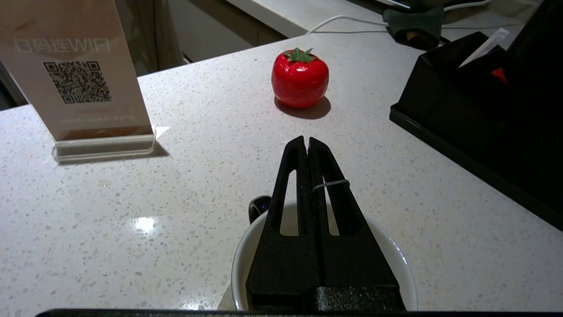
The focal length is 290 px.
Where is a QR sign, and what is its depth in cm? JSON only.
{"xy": [79, 75], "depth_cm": 26.0}
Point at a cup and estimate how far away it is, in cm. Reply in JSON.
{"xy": [239, 259], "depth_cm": 14.2}
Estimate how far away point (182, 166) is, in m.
0.306
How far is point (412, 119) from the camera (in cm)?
37.1
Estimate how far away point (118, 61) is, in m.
0.260
